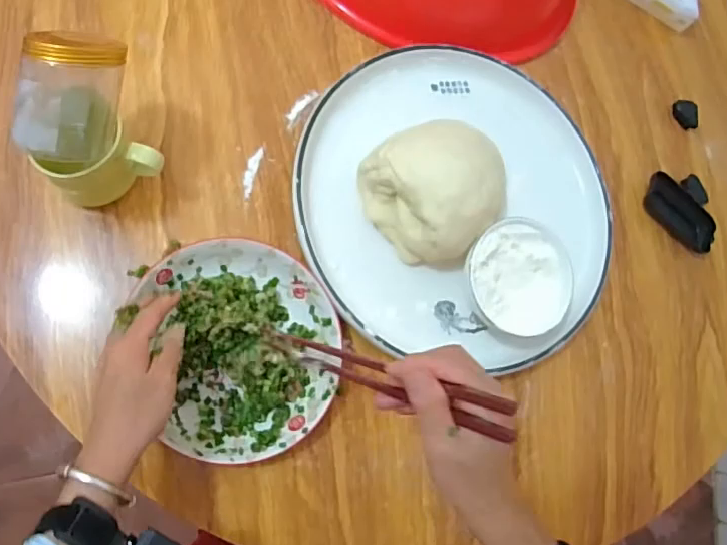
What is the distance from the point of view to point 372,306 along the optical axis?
22.94 inches

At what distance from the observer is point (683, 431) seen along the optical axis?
66.9 cm

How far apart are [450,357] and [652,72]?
59.5 centimetres

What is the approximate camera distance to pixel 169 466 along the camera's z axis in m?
0.540

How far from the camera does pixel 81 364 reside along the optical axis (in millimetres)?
537

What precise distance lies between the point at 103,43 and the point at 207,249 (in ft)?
0.696

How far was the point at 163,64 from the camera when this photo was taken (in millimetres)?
606

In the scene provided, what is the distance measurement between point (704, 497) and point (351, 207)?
1588 millimetres

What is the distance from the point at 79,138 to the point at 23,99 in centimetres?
6.5

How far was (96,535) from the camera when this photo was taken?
35.0cm

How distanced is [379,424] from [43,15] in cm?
57.7

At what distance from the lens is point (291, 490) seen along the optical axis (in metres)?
0.557

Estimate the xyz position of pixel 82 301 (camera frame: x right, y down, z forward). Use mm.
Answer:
(-266, 26, 546)

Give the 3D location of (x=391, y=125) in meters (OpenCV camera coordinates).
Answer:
(0.033, -0.152, 0.636)

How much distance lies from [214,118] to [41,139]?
22.1cm

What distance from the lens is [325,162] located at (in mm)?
600

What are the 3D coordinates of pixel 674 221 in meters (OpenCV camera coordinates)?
(0.394, -0.068, 0.704)

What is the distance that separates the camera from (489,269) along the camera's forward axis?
564mm
